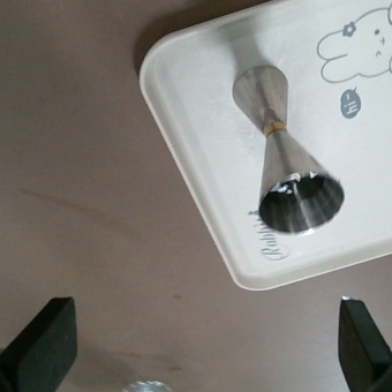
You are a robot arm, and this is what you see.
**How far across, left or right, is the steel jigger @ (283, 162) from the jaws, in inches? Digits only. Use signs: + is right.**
1.4

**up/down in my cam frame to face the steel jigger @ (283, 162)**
up

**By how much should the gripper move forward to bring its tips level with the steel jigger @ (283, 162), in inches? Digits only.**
3.0

